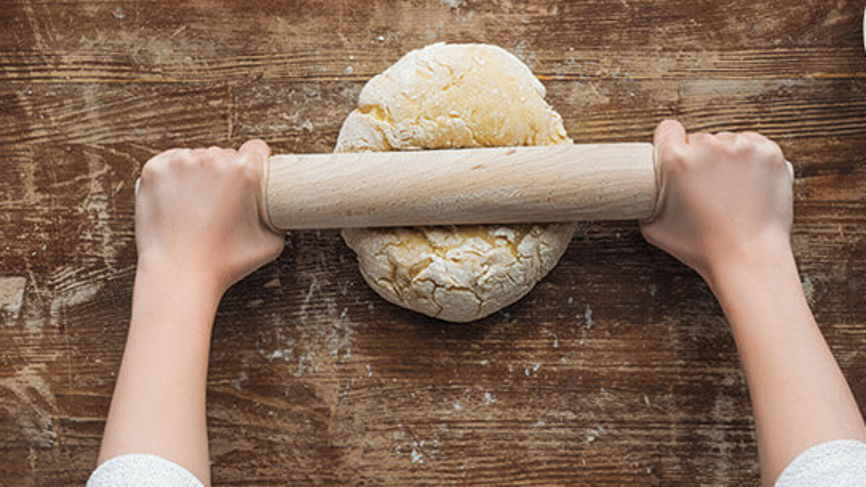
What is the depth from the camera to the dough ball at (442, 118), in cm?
92.5
